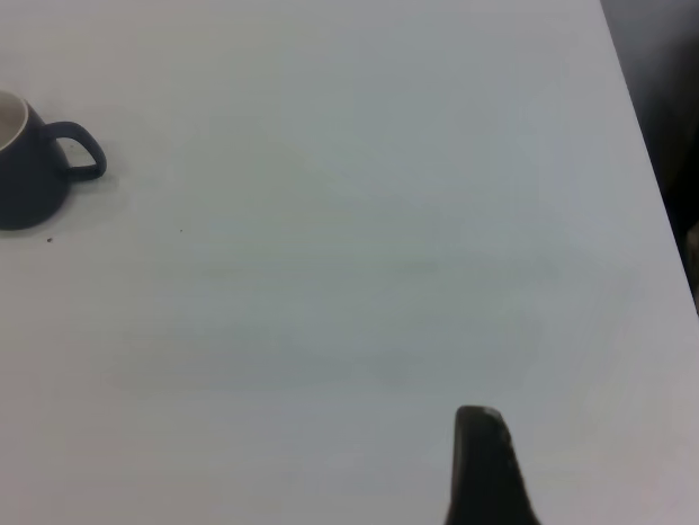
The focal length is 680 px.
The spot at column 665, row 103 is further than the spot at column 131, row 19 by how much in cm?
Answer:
22
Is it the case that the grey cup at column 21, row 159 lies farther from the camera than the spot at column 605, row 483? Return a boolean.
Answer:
True
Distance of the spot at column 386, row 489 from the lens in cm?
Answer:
46
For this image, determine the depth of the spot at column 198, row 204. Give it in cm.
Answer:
59
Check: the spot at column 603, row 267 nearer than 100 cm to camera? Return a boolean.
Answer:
True
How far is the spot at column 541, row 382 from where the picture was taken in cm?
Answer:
50
